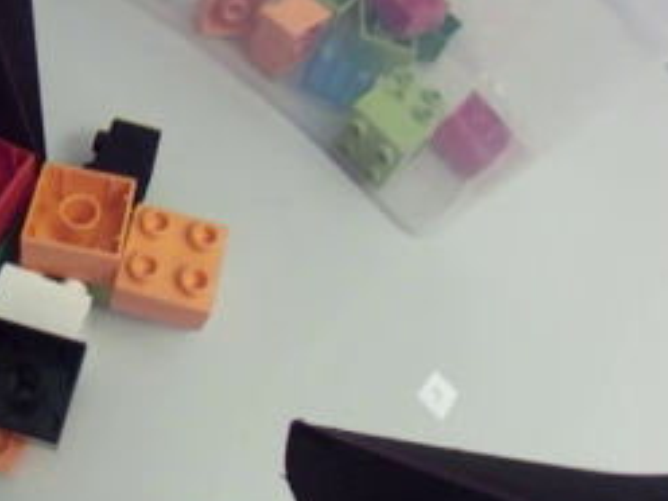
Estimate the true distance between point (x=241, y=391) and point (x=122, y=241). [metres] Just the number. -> 0.076
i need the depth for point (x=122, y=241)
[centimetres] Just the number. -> 18.1
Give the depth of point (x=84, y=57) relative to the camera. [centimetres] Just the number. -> 26.2
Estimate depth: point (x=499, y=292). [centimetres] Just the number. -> 29.5
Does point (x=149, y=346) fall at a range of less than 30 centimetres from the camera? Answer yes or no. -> yes
